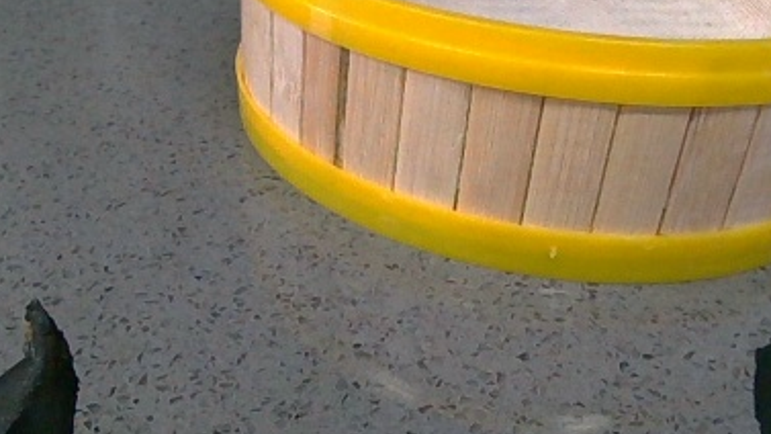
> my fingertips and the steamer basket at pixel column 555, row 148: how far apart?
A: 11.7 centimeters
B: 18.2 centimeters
A: 11.7 centimeters
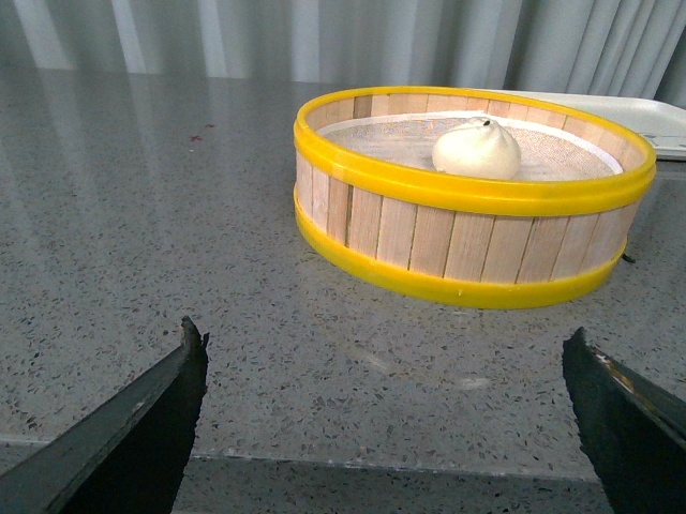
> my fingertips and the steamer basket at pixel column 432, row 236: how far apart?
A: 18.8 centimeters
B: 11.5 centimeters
B: 11.5 centimeters
